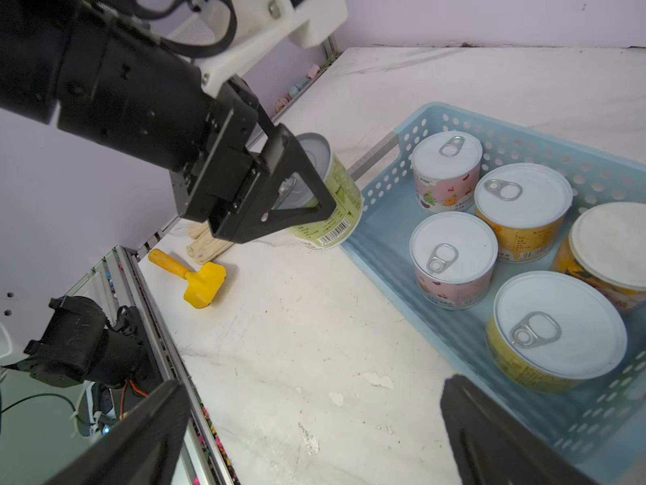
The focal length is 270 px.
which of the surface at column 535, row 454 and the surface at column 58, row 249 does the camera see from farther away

surface at column 58, row 249

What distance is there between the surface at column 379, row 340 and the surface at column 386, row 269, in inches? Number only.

3.2

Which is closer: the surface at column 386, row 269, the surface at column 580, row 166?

surface at column 580, row 166

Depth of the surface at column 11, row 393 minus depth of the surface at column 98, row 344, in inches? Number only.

5.1

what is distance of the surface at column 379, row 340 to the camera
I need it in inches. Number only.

12.1

